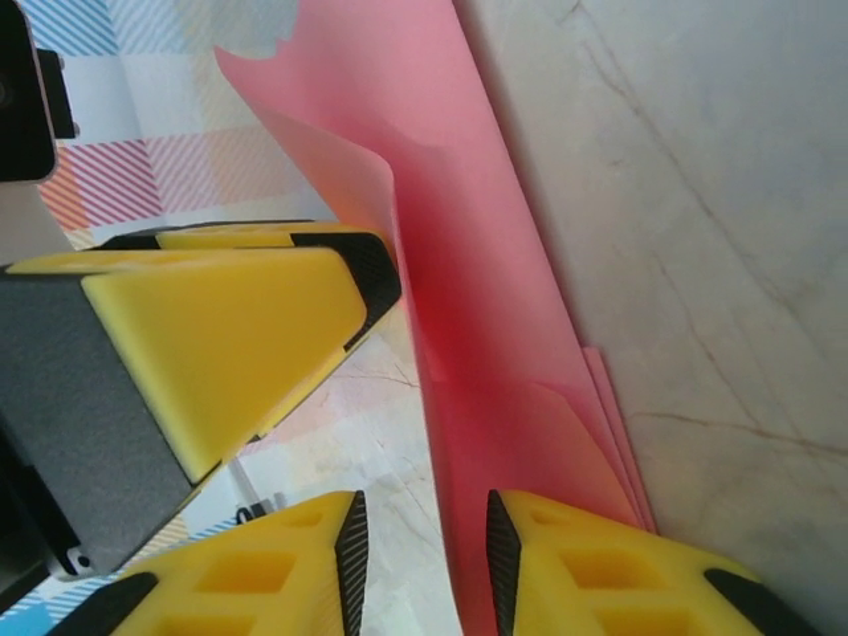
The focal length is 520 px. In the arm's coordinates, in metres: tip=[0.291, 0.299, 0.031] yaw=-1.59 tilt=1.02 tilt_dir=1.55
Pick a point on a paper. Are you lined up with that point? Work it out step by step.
Paper: at (372, 98)
Spot straight below the gripper: (503, 478)
Error right in the image ≈ -0.044 m
Error up in the image ≈ 0.067 m
Image right, in the arm's axes = (cos(yaw), sin(yaw)) = (cos(-1.59), sin(-1.59)) = (-0.019, -1.000)
Image up, in the arm's axes = (-sin(yaw), cos(yaw)) = (1.000, -0.019)
Move = error right × image right + error up × image up = -0.044 × (-0.019, -1.000) + 0.067 × (1.000, -0.019) = (0.068, 0.043) m
New position = tip + move = (0.291, 0.299) + (0.068, 0.043) = (0.359, 0.342) m
Distance to move = √(0.068² + 0.043²) = 0.080 m
Lined up (within 0.02 m)? 0.080 ≥ 0.02, so no
